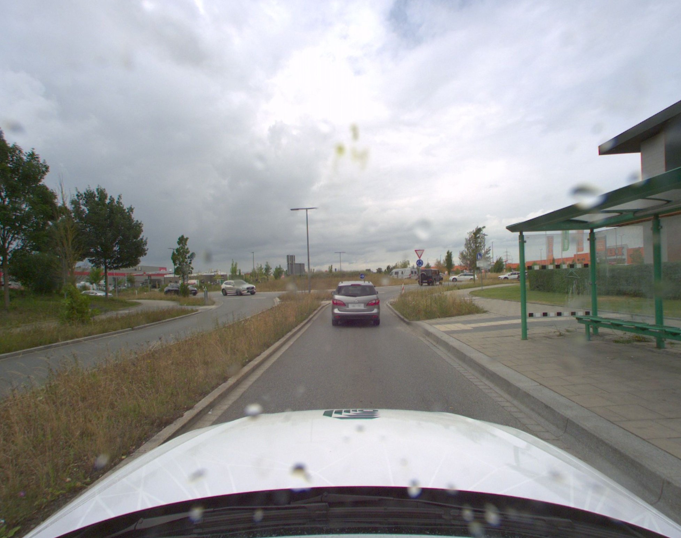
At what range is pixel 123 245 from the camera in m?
24.6

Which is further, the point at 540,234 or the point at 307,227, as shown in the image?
the point at 307,227

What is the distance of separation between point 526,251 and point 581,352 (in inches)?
95.0

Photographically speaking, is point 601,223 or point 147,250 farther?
point 147,250

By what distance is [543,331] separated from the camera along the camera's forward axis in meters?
7.64

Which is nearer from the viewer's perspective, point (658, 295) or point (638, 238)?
point (658, 295)

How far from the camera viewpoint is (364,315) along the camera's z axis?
11399 mm

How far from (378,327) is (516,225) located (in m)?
5.75

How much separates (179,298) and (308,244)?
12.9 m

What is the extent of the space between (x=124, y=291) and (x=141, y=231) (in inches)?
2164

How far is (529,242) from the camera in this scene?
719cm

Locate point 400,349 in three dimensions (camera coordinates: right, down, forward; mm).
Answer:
(1364, 1815, 7535)

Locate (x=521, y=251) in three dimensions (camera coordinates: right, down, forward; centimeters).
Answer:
(385, -36, 715)

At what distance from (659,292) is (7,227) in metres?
24.0

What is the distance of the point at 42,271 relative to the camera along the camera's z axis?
23030 millimetres

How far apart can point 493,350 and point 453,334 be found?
6.87ft

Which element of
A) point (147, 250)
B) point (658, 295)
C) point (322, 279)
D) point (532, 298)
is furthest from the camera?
point (322, 279)

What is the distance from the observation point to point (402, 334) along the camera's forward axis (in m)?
9.82

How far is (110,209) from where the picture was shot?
24.7 metres

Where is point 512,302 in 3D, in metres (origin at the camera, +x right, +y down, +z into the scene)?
(7.83, 1.55, 15.17)

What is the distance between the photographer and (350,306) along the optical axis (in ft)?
38.0

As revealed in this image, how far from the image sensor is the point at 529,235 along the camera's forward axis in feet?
23.5

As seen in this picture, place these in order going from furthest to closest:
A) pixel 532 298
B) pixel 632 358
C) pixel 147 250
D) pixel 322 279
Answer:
pixel 322 279 → pixel 147 250 → pixel 532 298 → pixel 632 358
